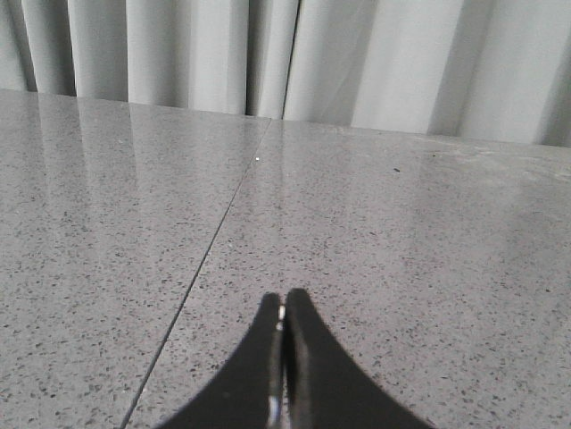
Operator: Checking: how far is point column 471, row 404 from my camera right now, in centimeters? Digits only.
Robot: 20.9
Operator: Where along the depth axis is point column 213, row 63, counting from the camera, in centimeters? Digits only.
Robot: 67.0
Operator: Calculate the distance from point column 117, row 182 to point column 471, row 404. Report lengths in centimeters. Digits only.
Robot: 33.4
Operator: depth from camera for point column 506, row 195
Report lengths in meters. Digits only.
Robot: 0.469
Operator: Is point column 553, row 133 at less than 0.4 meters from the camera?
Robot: no
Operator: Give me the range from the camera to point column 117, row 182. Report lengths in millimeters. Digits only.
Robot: 409
